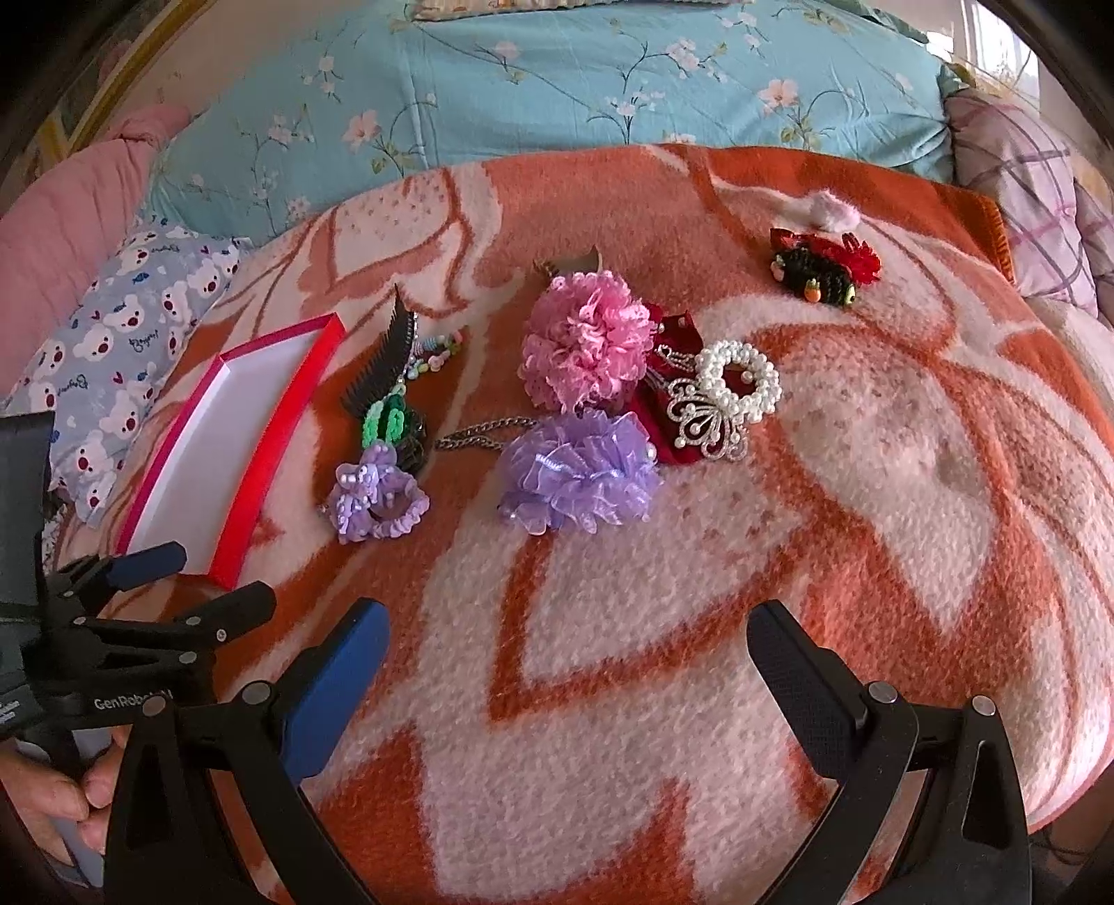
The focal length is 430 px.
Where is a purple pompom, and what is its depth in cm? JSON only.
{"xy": [578, 470], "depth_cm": 17.1}
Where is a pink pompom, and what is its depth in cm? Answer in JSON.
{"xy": [589, 342], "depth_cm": 22.4}
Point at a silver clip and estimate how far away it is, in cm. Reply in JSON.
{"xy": [702, 420], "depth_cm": 21.4}
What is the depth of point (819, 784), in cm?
10.6
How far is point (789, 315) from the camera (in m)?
0.26
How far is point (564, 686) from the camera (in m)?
0.15
